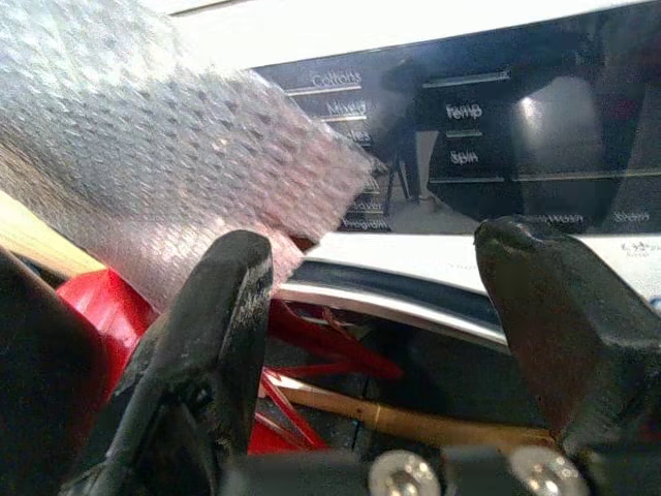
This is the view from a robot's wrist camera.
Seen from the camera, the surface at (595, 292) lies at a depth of 67mm.
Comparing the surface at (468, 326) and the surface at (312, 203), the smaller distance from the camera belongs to the surface at (312, 203).
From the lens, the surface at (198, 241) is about 210mm away.
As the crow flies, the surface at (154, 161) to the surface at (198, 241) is 55mm.
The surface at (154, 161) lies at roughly 165mm from the camera.
